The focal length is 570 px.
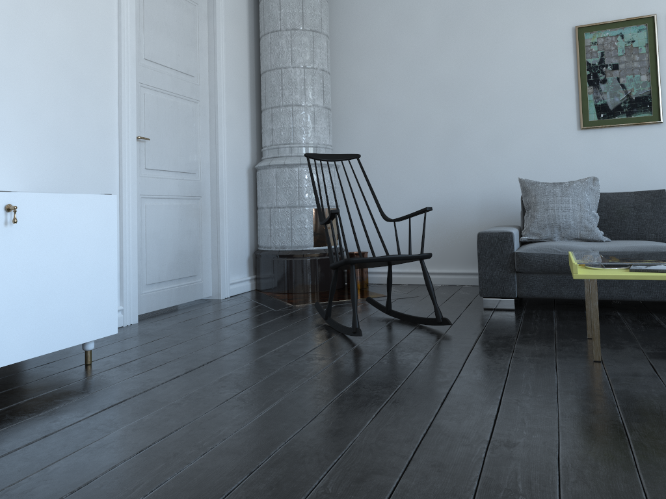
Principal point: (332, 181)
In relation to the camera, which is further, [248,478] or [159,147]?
[159,147]

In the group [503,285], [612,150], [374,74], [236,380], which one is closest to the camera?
[236,380]

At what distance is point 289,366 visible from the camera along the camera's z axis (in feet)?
7.71

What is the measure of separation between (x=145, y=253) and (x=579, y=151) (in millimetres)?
3280

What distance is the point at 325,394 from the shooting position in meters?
1.97

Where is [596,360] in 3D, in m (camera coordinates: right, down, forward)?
(1.05, 0.72, 2.29)

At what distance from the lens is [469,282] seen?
467cm

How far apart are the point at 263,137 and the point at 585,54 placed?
2.65m

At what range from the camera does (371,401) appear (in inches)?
74.1

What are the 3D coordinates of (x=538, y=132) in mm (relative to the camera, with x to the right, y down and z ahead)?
(1636, -390, 4551)

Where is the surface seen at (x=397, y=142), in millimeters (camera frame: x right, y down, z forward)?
(555, -335, 4962)

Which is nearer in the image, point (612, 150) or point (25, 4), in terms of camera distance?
point (25, 4)

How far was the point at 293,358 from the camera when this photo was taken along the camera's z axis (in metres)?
2.47

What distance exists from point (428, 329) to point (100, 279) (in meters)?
1.63

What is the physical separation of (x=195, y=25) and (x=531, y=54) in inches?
104

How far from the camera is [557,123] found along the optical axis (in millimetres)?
4505

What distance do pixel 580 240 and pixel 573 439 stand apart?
8.12 ft

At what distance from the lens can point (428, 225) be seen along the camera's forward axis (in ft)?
15.9

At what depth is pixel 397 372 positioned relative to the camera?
2.21 metres

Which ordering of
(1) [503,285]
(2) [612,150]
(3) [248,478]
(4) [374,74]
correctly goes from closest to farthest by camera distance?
(3) [248,478] → (1) [503,285] → (2) [612,150] → (4) [374,74]

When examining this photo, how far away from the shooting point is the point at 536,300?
3.83 metres

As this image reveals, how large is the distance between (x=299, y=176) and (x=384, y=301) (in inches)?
48.0
